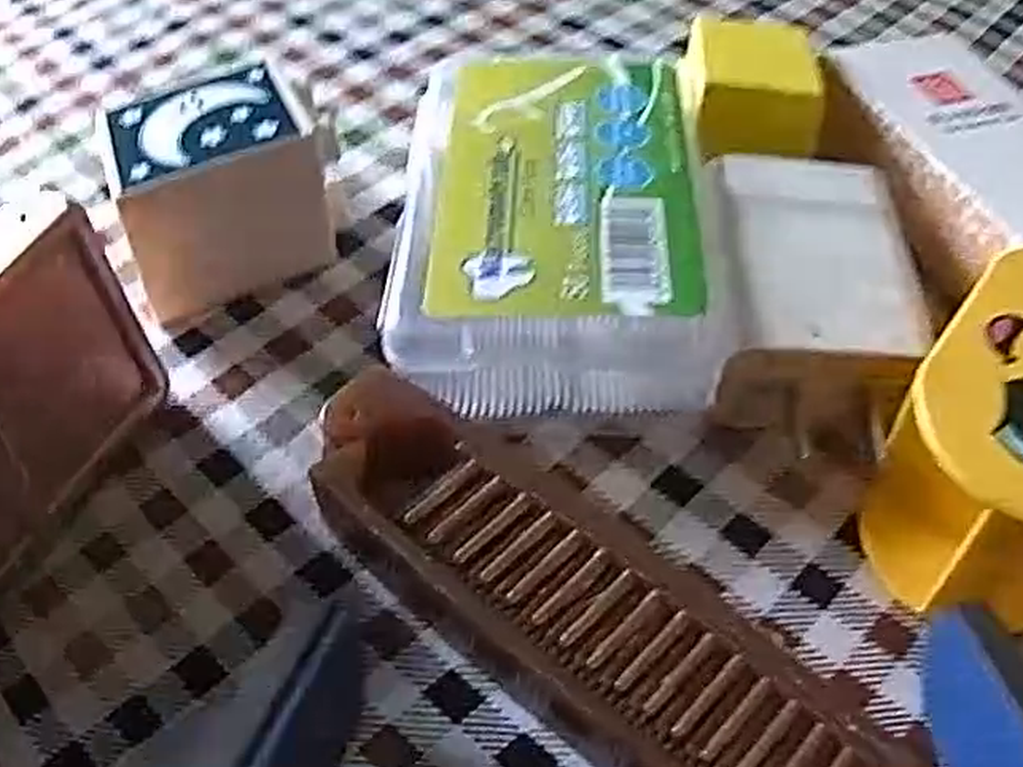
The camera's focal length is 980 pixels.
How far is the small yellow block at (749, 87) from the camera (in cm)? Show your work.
Physical size ≈ 2.7 cm
Endpoints: (681, 87), (821, 87)
Size in pixels = 821 − 681 = 140 px
Depth = focal length × physical size ÷ size in pixels = 980 × 2.7 ÷ 140 = 18.9 cm
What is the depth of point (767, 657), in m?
0.122
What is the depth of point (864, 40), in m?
0.258
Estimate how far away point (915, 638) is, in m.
0.139
